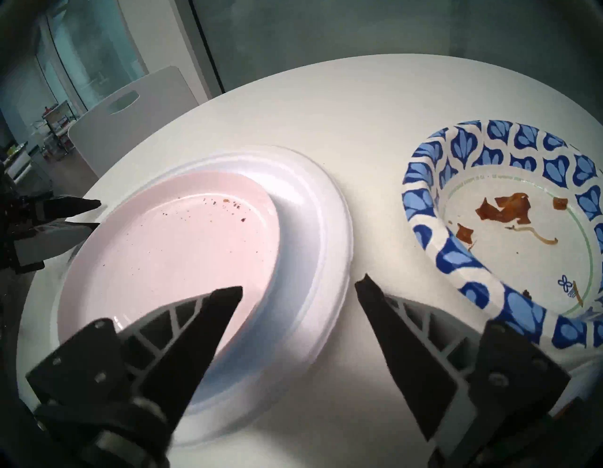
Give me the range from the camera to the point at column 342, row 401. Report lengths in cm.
10.2 cm
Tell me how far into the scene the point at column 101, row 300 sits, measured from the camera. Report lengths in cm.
16.0 cm
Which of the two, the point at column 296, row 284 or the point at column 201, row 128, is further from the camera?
The point at column 201, row 128
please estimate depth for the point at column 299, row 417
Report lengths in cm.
10.1 cm
